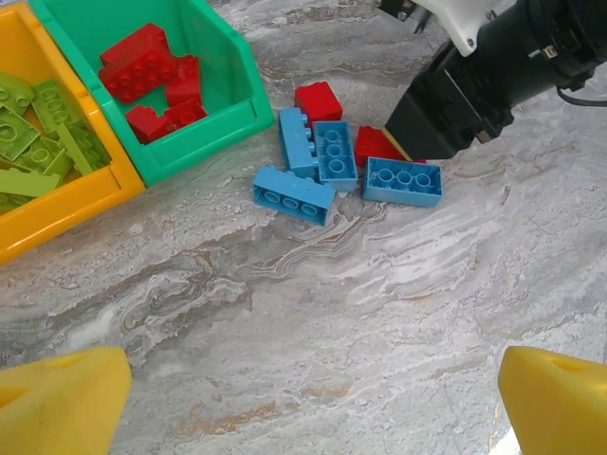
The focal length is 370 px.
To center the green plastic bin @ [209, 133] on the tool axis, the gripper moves 84 millimeters to the left and 12 millimeters up.
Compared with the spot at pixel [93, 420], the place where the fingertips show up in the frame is higher.
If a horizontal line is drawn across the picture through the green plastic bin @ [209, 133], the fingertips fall below it.
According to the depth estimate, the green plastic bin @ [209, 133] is 299 millimeters from the camera.
